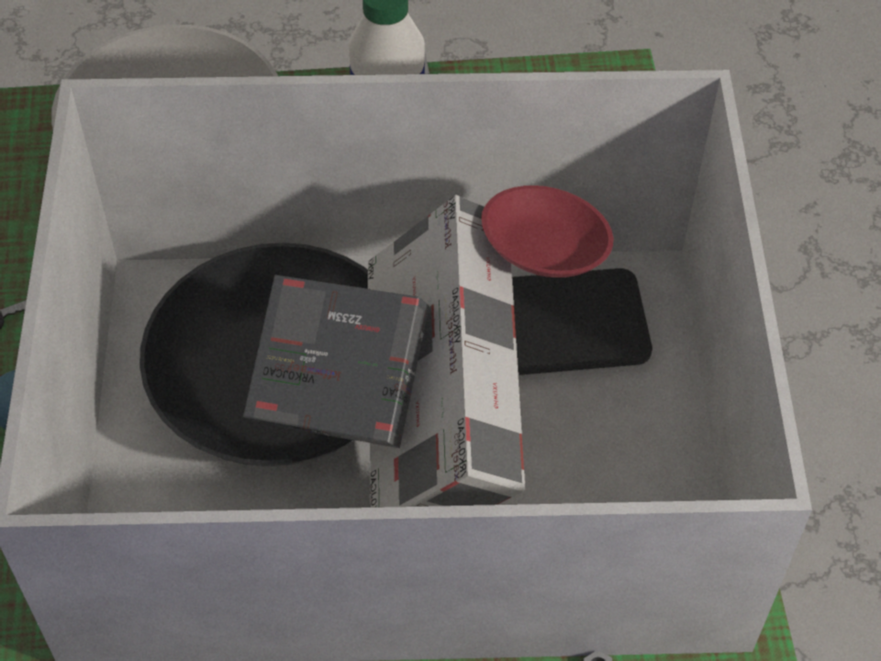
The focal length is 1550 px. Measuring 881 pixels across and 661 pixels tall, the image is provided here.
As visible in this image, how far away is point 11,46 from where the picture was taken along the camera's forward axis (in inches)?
98.13

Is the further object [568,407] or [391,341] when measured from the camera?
[568,407]

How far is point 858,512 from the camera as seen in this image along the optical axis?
2012 mm

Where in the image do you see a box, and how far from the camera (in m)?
(453,368), 0.856 m

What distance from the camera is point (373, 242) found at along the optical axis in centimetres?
104.7

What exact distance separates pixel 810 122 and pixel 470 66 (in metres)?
1.365

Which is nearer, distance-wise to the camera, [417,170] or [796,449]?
[796,449]

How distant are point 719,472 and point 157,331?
361mm

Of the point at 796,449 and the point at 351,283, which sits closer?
the point at 796,449

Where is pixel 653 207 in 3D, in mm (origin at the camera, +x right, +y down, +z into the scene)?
(141, -82, 1025)

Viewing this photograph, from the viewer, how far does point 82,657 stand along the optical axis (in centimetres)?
87.7

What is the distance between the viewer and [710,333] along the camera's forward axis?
97.0 centimetres

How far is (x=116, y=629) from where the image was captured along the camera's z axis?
848 millimetres

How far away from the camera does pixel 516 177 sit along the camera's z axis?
997mm

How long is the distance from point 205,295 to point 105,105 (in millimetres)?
142

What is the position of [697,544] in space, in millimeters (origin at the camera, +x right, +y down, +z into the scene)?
(131, 109, 785)

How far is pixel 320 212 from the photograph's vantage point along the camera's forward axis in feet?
3.346

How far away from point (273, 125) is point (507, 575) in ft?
1.057
